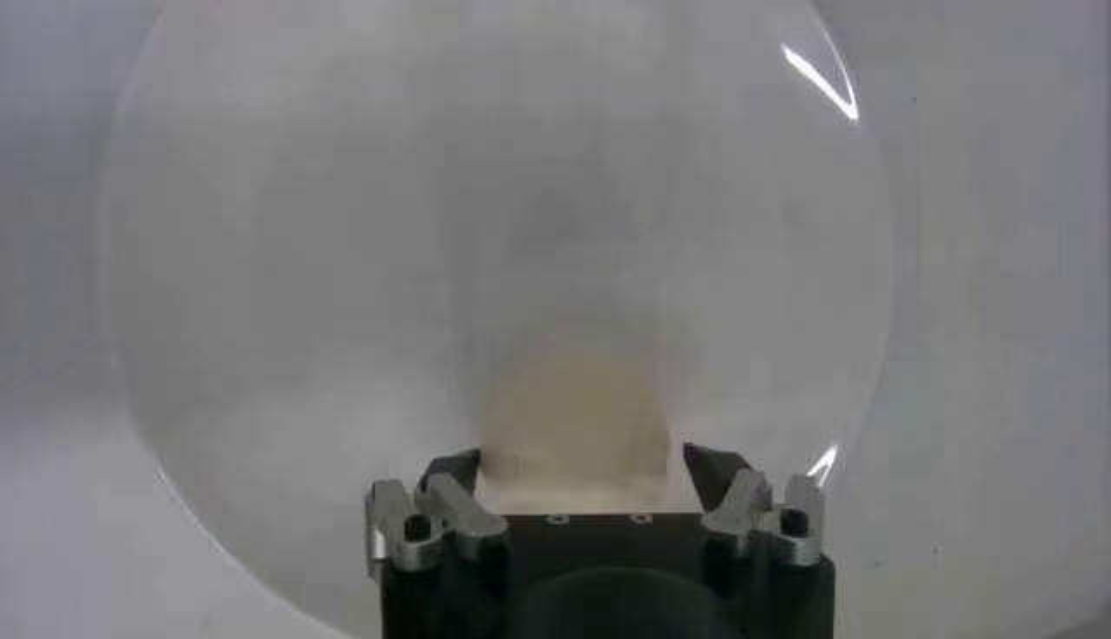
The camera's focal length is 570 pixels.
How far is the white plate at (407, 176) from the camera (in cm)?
22.9
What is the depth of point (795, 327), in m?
0.264
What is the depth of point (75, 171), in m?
0.190
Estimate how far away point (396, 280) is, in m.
0.218
